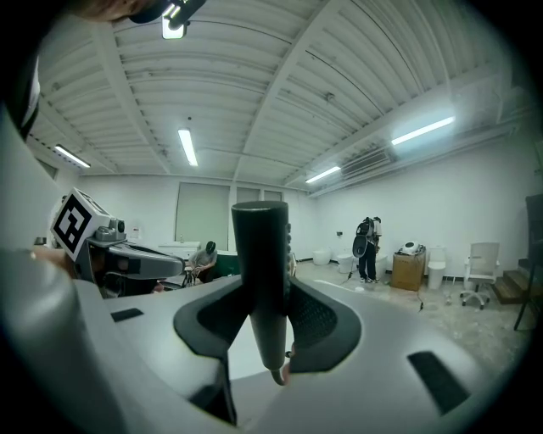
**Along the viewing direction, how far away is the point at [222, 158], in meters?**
2.925

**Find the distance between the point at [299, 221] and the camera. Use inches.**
183.4

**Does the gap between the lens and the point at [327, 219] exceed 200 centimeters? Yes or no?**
yes

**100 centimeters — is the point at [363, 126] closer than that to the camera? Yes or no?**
no

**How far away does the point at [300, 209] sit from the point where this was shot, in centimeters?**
474.9

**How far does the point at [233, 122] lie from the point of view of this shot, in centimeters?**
181.4

